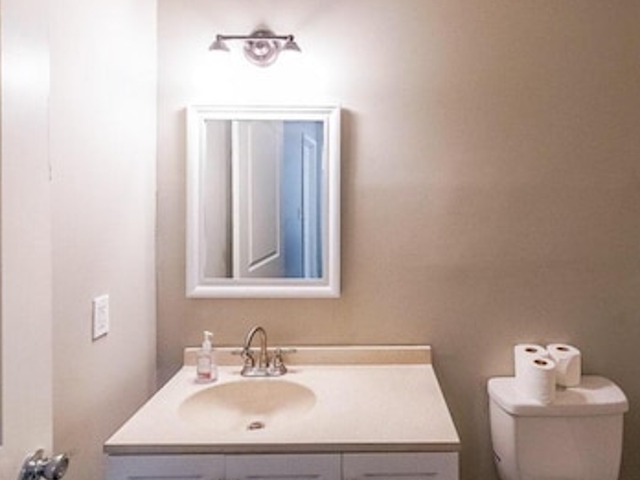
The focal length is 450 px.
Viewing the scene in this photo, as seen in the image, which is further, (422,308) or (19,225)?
(422,308)

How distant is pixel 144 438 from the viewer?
119cm

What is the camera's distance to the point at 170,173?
1.58 meters

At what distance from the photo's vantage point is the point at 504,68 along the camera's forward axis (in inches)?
55.4

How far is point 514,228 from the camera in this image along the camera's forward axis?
1475mm

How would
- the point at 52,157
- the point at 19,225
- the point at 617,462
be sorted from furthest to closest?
the point at 617,462 > the point at 52,157 > the point at 19,225

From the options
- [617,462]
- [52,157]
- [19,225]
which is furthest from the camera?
[617,462]

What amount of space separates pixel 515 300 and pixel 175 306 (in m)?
1.16

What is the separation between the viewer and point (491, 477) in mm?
1572

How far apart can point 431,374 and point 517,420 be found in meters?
0.29

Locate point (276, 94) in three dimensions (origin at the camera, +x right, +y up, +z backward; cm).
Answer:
(-13, 50, -150)

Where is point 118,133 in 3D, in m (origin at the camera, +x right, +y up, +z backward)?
(-0.56, 0.32, -1.34)

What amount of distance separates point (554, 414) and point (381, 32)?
1.34m

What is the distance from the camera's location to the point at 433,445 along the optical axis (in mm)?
1108

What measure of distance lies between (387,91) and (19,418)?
1242mm

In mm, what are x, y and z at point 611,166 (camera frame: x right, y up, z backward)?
(1013, 256, -1410)

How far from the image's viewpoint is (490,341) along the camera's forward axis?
1.52m

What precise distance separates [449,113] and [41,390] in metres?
1.29

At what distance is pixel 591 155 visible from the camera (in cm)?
141

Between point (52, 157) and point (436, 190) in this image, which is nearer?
point (52, 157)

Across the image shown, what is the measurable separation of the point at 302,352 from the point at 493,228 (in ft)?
2.54

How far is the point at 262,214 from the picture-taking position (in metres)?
1.56

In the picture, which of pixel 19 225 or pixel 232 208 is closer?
pixel 19 225
